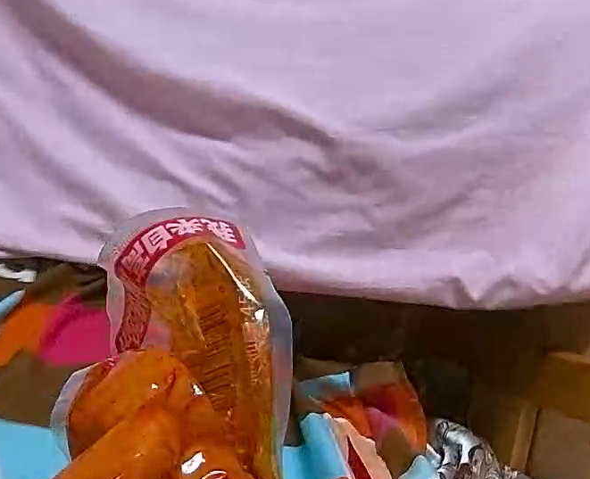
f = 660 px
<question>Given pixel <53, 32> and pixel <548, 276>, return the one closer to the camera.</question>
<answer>pixel <548, 276></answer>
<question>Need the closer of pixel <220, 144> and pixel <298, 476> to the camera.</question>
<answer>pixel <298, 476></answer>
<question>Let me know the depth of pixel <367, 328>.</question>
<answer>29.4 inches</answer>
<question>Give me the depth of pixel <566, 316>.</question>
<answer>25.7 inches</answer>
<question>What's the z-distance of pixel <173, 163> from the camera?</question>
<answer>26.1 inches</answer>
